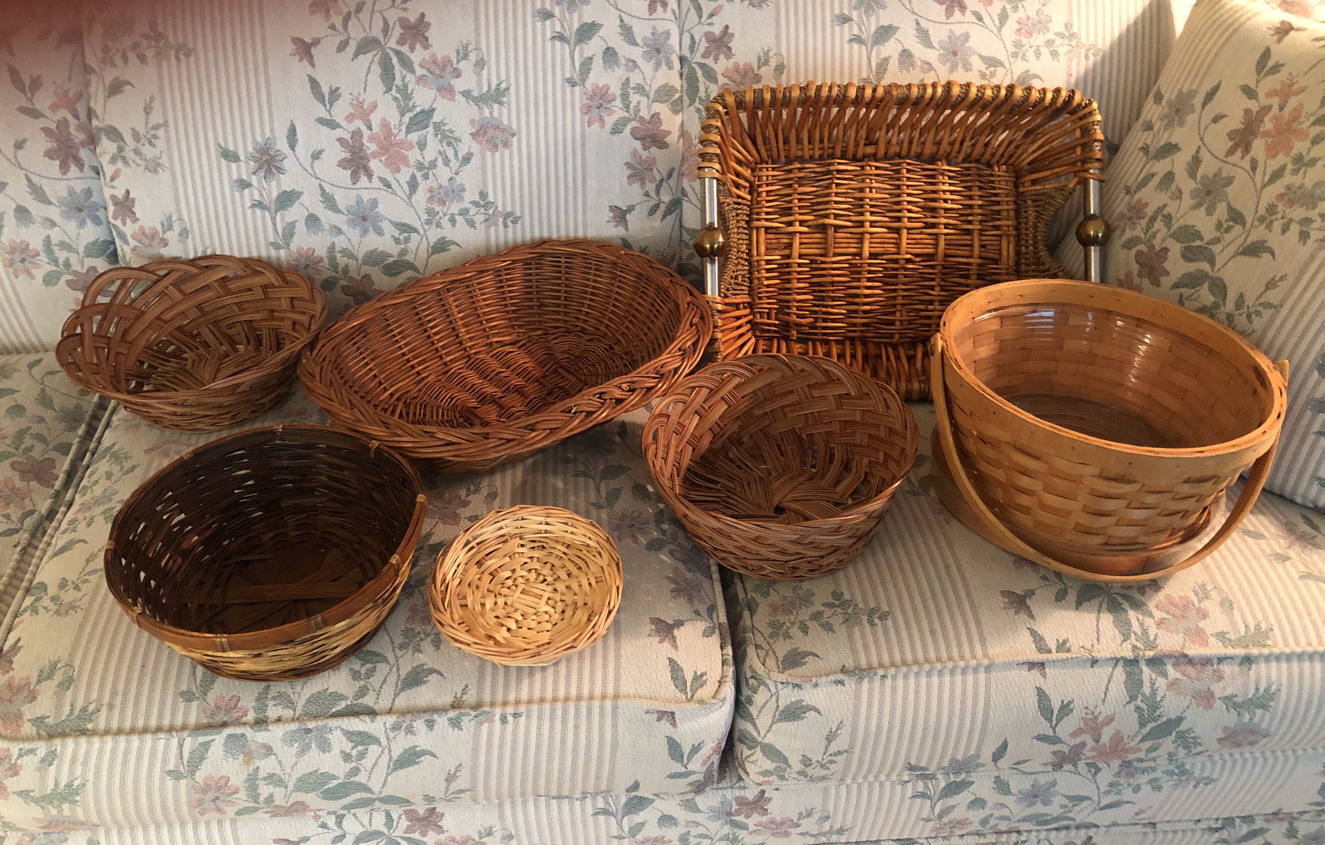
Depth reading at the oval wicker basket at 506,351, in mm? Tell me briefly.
Approximately 1060mm.
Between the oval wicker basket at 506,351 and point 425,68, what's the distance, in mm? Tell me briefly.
Straight line: 291mm.
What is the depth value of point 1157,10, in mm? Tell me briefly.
1030mm from the camera.
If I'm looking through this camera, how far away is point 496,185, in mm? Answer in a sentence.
It's roughly 1020mm from the lens.
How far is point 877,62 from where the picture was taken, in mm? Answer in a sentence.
It's roughly 1016mm from the lens.
